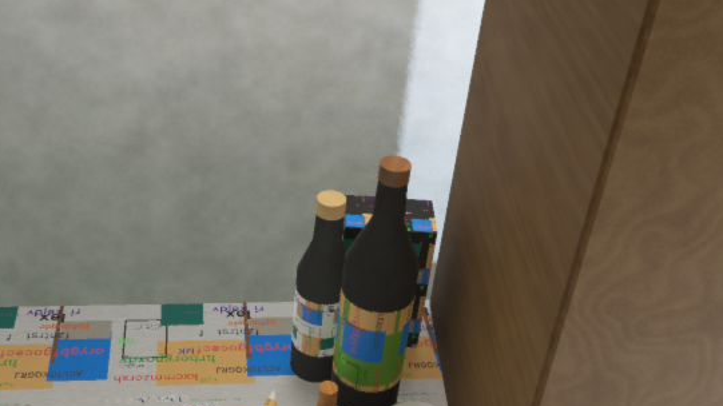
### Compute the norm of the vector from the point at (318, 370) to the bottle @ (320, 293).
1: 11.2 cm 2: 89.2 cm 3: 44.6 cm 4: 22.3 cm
1

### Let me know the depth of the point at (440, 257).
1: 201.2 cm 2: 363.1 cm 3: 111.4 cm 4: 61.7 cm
3

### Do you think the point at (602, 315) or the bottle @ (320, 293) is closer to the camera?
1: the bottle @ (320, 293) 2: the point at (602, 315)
2

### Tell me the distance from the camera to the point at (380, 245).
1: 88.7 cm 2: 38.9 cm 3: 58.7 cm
1

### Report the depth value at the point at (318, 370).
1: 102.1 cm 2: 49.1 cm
1

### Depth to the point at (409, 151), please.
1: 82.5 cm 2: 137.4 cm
2

